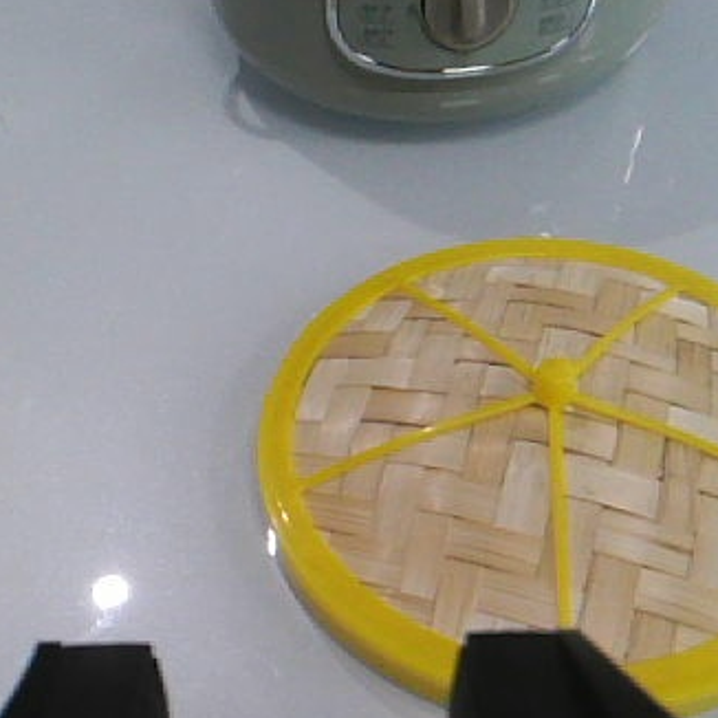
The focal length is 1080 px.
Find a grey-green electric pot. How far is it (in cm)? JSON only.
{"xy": [399, 18], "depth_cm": 48.3}
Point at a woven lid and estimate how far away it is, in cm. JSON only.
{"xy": [523, 434], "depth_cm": 38.3}
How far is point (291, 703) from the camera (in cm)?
36.5
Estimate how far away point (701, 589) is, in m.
0.353
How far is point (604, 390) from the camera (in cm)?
39.3
